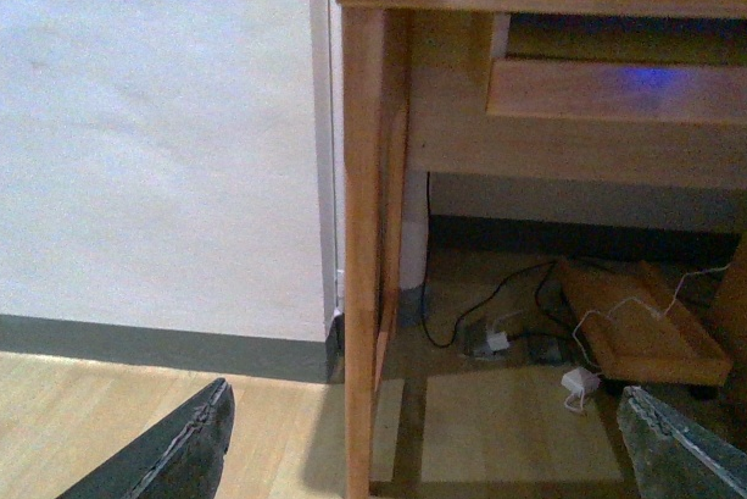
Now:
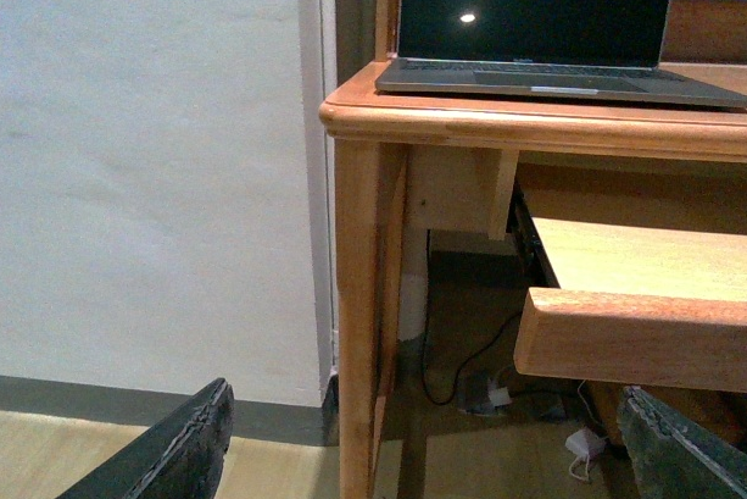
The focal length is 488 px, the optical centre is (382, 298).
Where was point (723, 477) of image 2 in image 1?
on the gripper
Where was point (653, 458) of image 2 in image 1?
on the gripper
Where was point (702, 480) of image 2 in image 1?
on the gripper
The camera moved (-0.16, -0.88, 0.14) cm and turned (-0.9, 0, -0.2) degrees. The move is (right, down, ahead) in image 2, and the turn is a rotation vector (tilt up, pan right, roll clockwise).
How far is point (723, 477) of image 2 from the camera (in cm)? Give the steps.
Match in image 1: it moves with the camera, so can't triangulate
Estimated depth ≈ 7.4 cm
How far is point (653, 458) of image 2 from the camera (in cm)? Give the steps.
Match in image 1: it moves with the camera, so can't triangulate
Estimated depth ≈ 8.9 cm
